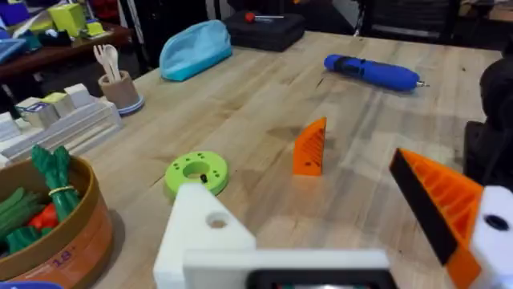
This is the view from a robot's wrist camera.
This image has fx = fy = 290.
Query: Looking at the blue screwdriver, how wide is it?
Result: roughly 4.3cm
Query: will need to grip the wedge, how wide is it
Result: roughly 3.8cm
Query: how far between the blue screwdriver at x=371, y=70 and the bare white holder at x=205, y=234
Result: roughly 59.4cm
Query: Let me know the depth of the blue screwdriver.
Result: roughly 60.2cm
